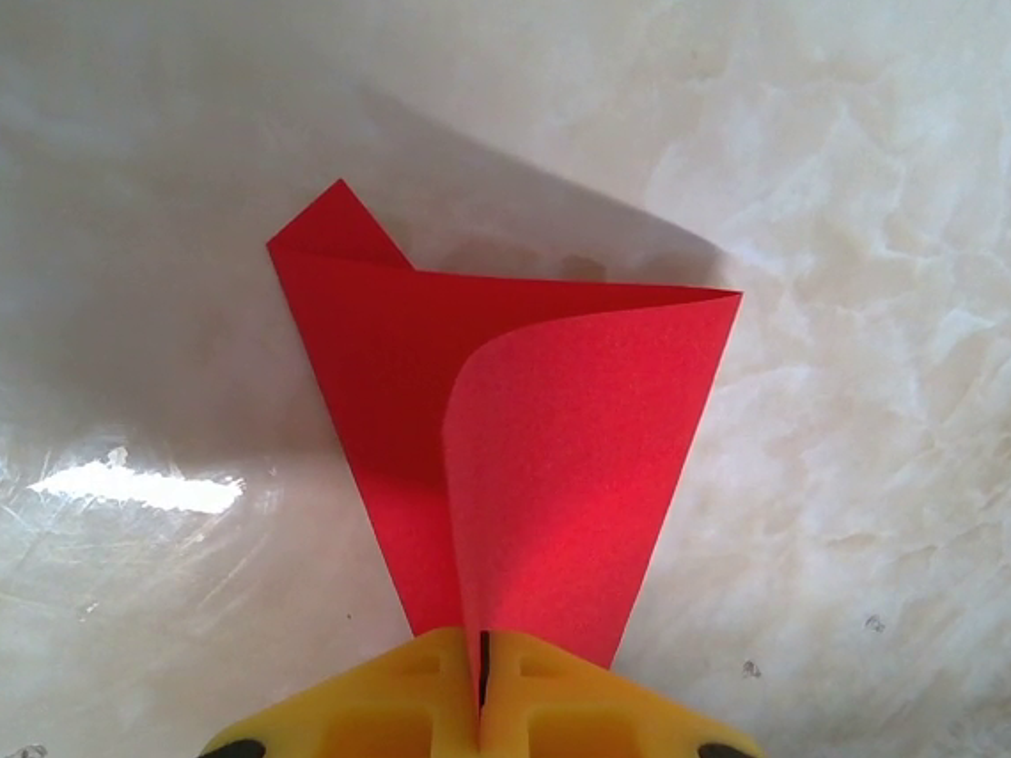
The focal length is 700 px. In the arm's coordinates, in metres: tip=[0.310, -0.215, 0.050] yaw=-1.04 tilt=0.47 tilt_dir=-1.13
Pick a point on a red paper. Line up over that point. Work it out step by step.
Red paper: at (517, 416)
Going straight down, the gripper lands at: (395, 530)
Offset right in the image ≈ 0.021 m
Offset up in the image ≈ 0.019 m
Image right, in the arm's axes = (cos(yaw), sin(yaw)) = (cos(-1.04), sin(-1.04)) = (0.506, -0.862)
Image up, in the arm's axes = (-sin(yaw), cos(yaw)) = (0.862, 0.506)
Move = offset right × image right + offset up × image up = 0.021 × (0.506, -0.862) + 0.019 × (0.862, 0.506) = (0.027, -0.008) m
Target = tip + move = (0.310, -0.215) + (0.027, -0.008) = (0.337, -0.223) m
Distance to move = √(0.027² + (-0.008)²) = 0.028 m
Lined up before the move (within 0.02 m)? 0.028 ≥ 0.02, so no
